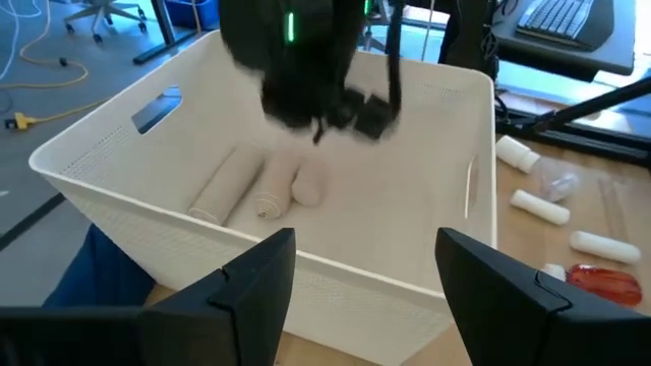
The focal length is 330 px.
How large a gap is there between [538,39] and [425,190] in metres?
0.616

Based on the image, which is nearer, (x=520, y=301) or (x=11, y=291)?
(x=520, y=301)

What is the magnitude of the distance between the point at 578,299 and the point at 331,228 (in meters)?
0.429

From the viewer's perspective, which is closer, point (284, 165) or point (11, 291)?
point (284, 165)

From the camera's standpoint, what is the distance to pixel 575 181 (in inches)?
21.53

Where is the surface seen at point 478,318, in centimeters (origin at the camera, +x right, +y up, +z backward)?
(3.6, -3.2, -7.9)

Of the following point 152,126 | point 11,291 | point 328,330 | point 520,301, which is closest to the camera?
point 520,301

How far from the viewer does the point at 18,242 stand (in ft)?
4.896

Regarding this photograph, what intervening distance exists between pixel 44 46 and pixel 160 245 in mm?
3676

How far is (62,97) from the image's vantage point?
92.03 inches

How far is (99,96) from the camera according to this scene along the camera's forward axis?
93.20 inches

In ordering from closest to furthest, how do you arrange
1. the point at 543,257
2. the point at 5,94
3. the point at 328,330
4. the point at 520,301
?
1. the point at 520,301
2. the point at 328,330
3. the point at 543,257
4. the point at 5,94

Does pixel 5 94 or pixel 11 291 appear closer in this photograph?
pixel 11 291

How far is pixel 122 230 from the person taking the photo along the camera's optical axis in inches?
11.79

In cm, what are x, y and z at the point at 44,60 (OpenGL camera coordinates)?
(-233.7, 103.4, -267.7)

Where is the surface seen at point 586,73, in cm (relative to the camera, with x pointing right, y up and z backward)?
(61.8, 27.0, -78.1)

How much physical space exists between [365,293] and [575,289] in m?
0.173

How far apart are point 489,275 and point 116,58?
135.24 inches

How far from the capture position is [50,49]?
110.97 inches

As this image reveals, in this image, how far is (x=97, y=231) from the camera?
38.1cm

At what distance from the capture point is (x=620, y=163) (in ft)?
2.020

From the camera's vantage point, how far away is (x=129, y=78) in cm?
253.9

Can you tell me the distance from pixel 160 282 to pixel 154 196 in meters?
0.108
